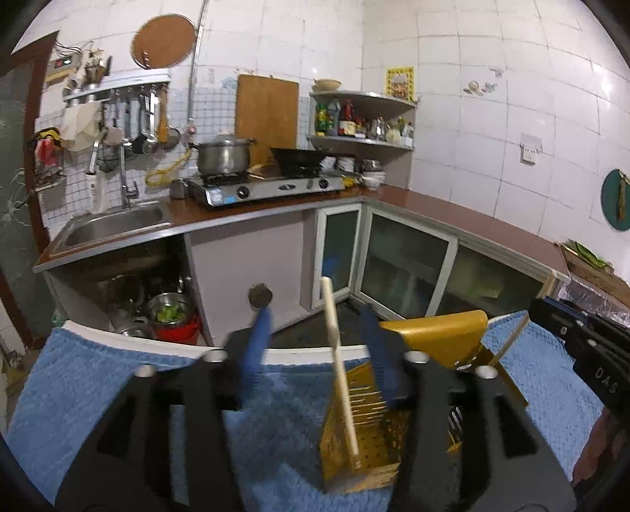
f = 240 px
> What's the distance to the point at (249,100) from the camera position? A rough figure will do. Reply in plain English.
The distance from the camera to the point at (249,100) is 1198 millimeters.
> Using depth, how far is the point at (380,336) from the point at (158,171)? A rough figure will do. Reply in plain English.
The distance from the point at (380,336) to the point at (158,171) is 1308 millimeters.
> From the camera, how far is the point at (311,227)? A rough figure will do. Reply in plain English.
The z-distance from the camera to the point at (311,227) is 1160 millimeters.
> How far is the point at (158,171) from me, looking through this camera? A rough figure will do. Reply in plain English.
The camera is separated from the point at (158,171) by 1005 millimeters.
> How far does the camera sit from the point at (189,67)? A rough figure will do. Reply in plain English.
The distance between the lens and the point at (189,67) is 895 millimeters.
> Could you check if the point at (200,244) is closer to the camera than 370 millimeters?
no
